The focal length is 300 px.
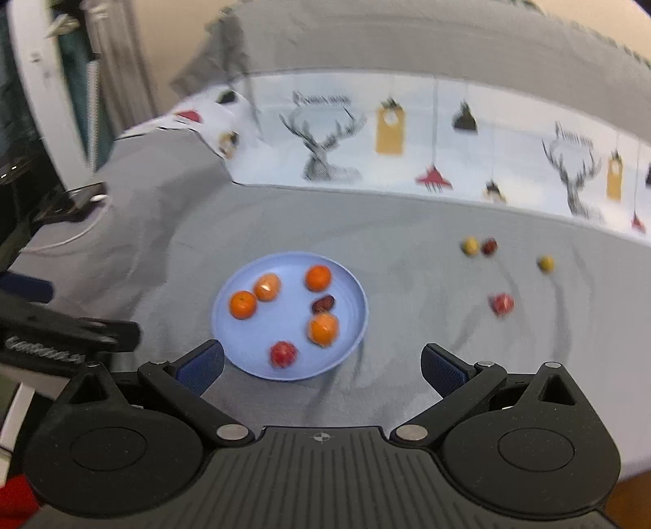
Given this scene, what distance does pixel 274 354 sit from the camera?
13.32 inches

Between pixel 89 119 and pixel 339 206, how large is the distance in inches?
28.08

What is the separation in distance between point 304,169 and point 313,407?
0.500m

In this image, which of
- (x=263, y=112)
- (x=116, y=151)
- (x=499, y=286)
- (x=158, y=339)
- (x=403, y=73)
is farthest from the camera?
(x=263, y=112)

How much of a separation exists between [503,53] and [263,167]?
618 millimetres

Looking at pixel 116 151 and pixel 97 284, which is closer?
pixel 97 284

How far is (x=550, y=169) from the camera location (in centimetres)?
53.5

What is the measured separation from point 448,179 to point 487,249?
8.42 inches

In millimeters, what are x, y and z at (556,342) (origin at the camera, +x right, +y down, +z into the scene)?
(328, 98, 328)

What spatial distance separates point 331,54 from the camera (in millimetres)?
545

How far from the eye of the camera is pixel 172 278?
45.1 centimetres

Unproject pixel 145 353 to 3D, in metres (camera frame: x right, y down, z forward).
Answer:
(-0.245, 0.111, 0.358)

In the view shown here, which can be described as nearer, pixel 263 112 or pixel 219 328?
pixel 219 328

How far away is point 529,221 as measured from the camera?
1.652 feet

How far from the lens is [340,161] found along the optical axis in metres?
0.639

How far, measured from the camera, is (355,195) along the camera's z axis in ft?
1.913

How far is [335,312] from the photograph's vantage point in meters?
0.395

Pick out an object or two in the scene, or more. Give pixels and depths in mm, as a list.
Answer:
- dark date (323,303): 394 mm
- red wrapped fruit (282,353): 336 mm
- light blue plate (244,358): 352 mm
